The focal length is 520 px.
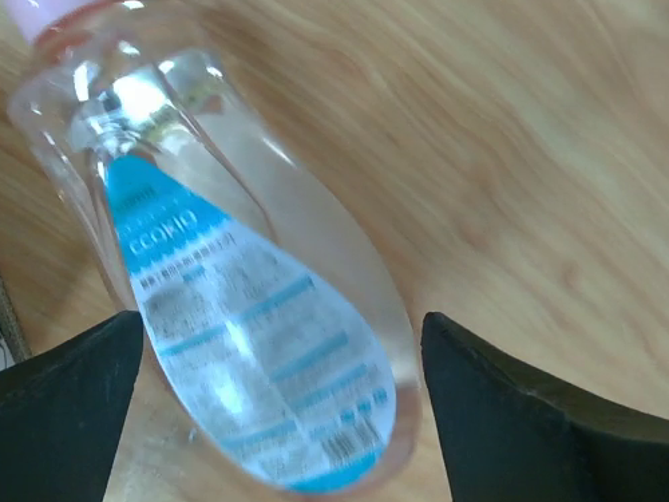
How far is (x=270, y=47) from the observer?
173mm

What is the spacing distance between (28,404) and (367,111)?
135mm

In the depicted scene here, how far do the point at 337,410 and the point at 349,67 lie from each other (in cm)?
11.1

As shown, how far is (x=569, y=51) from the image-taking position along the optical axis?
170 mm

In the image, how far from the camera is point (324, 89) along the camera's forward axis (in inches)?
6.96

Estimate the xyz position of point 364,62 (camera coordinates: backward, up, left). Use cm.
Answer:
(-17.3, 6.2, -1.0)

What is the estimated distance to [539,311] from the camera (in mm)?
203

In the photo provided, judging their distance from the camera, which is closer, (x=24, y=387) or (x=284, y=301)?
(x=24, y=387)

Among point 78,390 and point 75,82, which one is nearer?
point 78,390

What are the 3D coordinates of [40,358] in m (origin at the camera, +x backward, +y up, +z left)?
(-0.104, -0.022, 0.061)

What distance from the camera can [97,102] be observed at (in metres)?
0.135

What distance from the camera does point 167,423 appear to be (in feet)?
0.759

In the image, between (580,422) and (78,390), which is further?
(78,390)

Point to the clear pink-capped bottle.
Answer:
(241,327)

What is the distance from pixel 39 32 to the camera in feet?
0.447

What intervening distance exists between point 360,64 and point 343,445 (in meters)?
0.124

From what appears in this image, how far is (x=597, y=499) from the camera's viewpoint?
0.063m

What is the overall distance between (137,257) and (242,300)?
1.26 inches
